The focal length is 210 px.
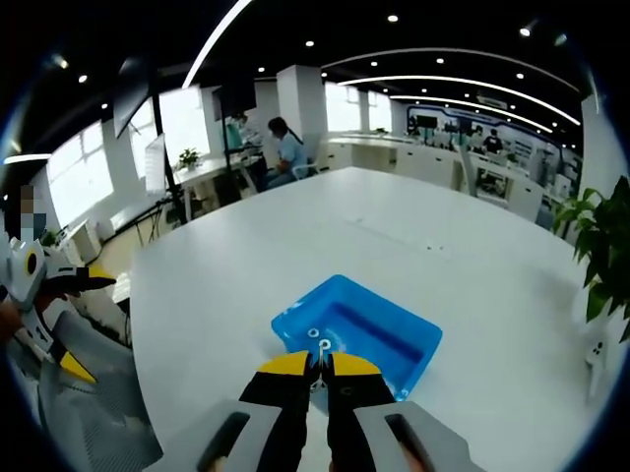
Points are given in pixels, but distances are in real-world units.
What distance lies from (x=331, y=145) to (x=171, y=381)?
11.365 ft

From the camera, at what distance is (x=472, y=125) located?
308.6cm

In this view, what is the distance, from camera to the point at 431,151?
199.7 centimetres

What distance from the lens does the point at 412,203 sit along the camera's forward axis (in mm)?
643

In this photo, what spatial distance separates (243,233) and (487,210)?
33.88 inches

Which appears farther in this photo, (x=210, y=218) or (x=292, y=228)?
(x=210, y=218)

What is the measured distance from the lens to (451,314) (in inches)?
10.64

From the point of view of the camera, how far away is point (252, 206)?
2.320 feet

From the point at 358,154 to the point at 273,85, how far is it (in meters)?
2.817

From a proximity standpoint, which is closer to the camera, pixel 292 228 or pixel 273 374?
pixel 273 374

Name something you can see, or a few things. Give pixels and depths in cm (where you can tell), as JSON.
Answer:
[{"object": "potted plant", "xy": [602, 247]}, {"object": "container", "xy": [366, 329], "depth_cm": 26.7}]

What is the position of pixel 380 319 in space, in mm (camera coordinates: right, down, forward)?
(83, 92, 257)

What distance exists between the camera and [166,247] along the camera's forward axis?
1.713 feet

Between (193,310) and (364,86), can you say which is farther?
(364,86)

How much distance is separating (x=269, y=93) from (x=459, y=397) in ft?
16.903

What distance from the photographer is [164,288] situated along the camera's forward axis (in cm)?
36.4

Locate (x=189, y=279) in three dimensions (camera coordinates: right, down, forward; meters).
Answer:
(-0.277, 0.065, 0.387)

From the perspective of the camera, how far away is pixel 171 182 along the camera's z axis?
69.2 centimetres
